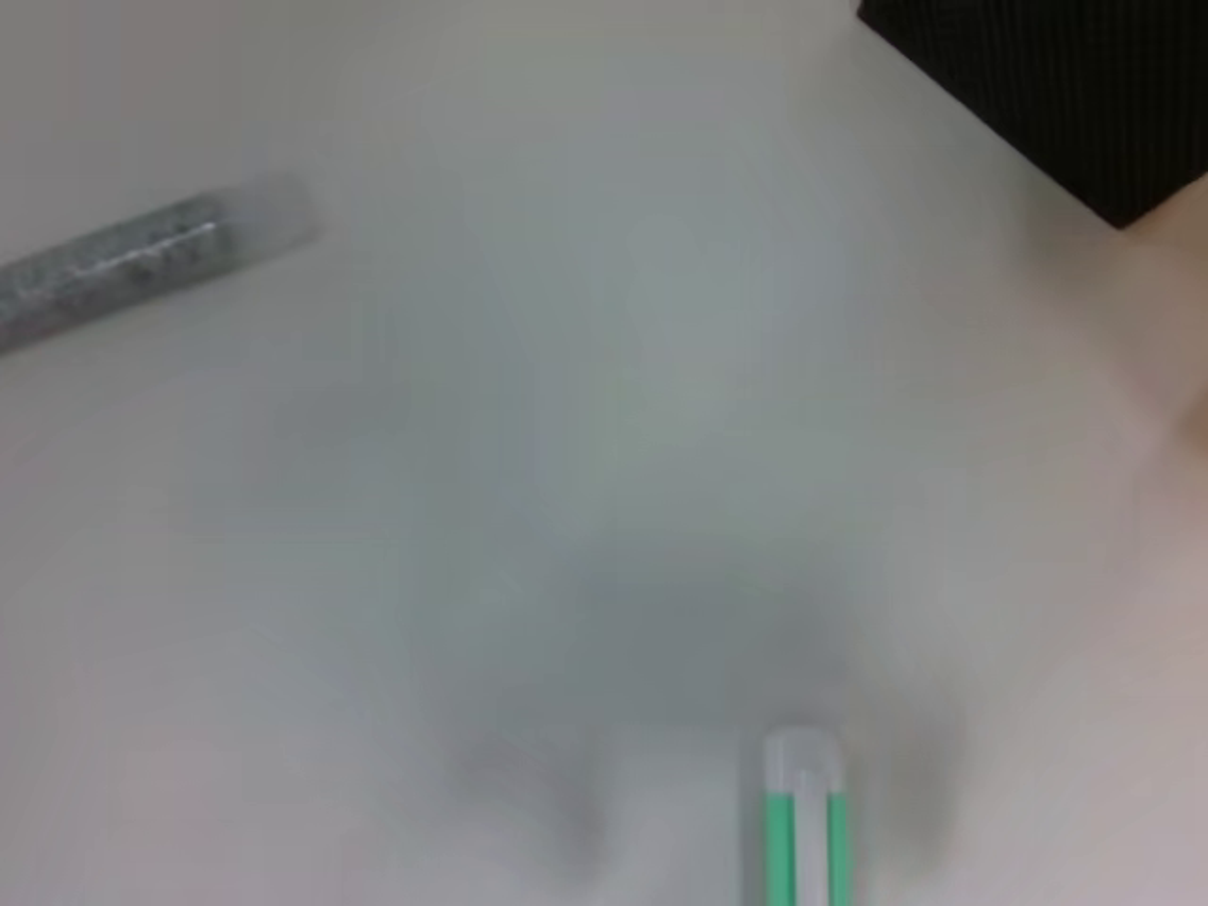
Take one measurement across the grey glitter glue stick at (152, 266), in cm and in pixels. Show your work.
Actual size ≈ 1.6 cm
Edge pixels: (135, 217), (163, 295)
Apparent size = √((163 − 135)² + (295 − 217)²) = 83 px
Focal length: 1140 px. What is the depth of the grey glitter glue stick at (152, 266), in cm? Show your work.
Depth = focal length × actual size ÷ apparent size = 1140 × 1.6 ÷ 83 = 22.0 cm
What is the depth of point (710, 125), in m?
0.235
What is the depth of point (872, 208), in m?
0.233
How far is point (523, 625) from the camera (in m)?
0.223
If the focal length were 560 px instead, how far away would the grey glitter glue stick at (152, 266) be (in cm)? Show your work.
Depth = focal length × actual size ÷ apparent size = 560 × 1.6 ÷ 83 = 10.8 cm
